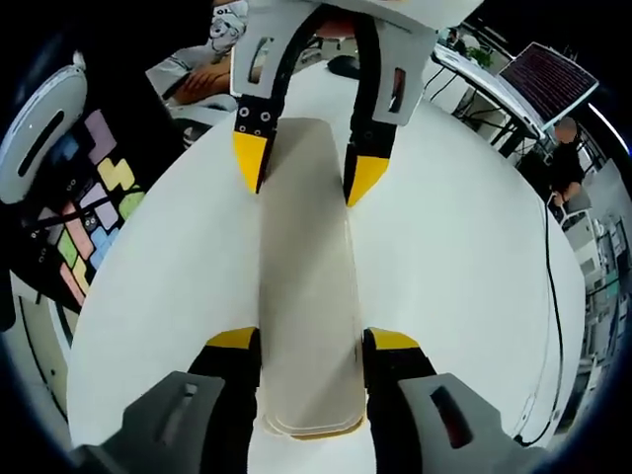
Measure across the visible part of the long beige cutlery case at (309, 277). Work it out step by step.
Actual size: about 5.9 cm
Edge pixels: (259, 277), (355, 277)
Size in pixels = 355 - 259 = 96 px
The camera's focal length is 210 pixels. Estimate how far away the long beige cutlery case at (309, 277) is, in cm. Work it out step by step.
Depth = focal length * actual size / size in pixels = 210 * 5.9 / 96 = 12.9 cm
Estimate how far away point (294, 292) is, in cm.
11.7
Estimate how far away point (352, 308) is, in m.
0.116
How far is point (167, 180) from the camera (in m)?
0.164
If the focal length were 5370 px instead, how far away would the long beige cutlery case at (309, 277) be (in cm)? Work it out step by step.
Depth = focal length * actual size / size in pixels = 5370 * 5.9 / 96 = 330.0 cm
